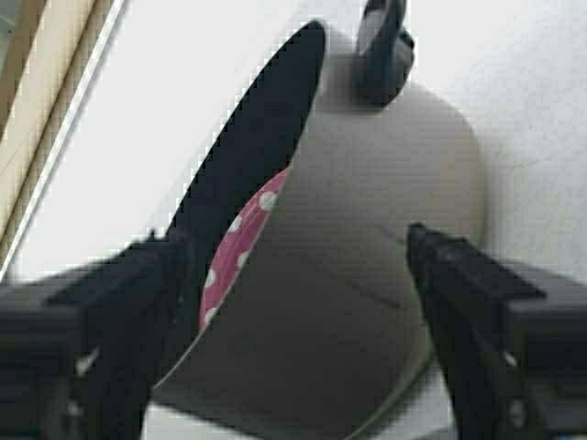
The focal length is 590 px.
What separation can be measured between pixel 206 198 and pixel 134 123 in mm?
438

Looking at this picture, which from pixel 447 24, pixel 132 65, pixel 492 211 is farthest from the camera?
pixel 132 65

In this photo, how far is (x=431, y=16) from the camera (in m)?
0.48

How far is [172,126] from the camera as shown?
86.7cm

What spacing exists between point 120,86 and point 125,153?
13.9 cm

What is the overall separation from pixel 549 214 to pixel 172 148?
2.367 feet

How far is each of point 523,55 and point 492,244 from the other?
0.409ft

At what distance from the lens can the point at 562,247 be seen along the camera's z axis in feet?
0.78

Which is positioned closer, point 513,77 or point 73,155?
point 513,77

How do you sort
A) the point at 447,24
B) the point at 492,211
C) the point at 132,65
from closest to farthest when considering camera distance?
the point at 492,211 < the point at 447,24 < the point at 132,65

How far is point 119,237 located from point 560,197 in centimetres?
98.6

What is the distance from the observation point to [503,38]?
36.4 centimetres

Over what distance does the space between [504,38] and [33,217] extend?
1019mm

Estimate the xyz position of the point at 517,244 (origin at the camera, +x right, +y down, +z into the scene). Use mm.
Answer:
(89, 17, 263)

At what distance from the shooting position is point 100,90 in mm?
844

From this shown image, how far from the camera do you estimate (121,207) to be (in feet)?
3.42

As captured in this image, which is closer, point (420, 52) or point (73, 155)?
point (420, 52)

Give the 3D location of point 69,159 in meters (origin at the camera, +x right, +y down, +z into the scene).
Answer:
(-0.416, -0.080, 0.975)

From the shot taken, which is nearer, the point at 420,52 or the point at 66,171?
the point at 420,52

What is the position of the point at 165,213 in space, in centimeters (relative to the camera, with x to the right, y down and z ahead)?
(-26.5, 1.1, 101.3)

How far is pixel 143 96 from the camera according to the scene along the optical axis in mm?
836

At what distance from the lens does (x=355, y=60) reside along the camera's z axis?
301 millimetres

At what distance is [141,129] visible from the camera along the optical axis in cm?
88.7
